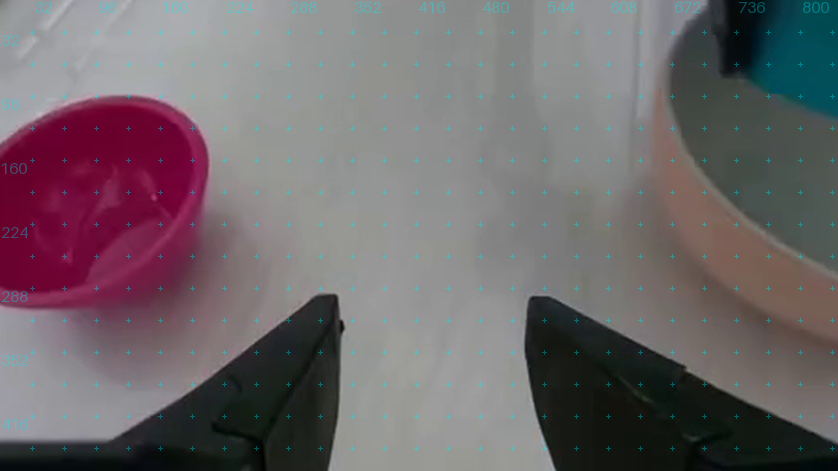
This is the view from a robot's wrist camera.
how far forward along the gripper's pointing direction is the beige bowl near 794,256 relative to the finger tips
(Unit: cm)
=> 8.4 cm
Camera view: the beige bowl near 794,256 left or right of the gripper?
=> right
